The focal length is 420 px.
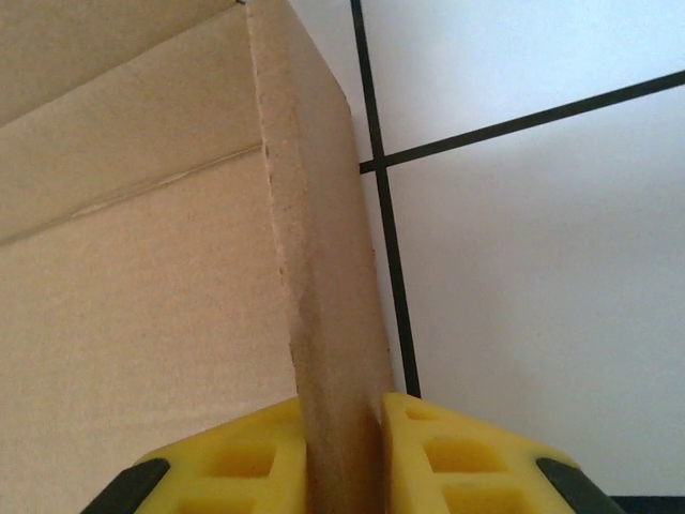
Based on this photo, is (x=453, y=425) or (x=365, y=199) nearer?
(x=453, y=425)

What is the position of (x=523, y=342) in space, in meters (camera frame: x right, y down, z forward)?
(0.048, 0.021, 0.111)

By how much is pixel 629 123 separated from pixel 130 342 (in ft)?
0.579

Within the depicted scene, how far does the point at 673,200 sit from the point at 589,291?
0.030 m

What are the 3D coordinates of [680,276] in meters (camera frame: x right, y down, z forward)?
(0.081, 0.004, 0.101)

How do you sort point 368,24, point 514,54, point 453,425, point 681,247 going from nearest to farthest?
point 453,425
point 681,247
point 514,54
point 368,24

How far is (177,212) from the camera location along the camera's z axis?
158 mm

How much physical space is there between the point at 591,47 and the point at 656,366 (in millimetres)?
87

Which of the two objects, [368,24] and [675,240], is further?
[368,24]

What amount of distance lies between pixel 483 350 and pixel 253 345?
72 millimetres

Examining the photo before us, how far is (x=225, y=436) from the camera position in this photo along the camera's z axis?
72 millimetres

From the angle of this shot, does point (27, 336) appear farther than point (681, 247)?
Yes

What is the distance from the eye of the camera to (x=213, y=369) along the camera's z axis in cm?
14.4

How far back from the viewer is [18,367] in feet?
0.589

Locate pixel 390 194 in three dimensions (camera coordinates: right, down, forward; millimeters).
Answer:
(15, -21, 133)

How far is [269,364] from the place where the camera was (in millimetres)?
137

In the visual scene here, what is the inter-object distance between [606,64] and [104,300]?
0.617 ft

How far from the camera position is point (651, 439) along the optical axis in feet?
0.318

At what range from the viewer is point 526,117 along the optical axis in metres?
0.121

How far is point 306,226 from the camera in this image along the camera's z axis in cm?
7.6

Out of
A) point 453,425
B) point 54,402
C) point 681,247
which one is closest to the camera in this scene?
point 453,425

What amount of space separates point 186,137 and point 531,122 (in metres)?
0.110

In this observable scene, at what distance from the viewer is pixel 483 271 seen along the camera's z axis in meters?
0.118
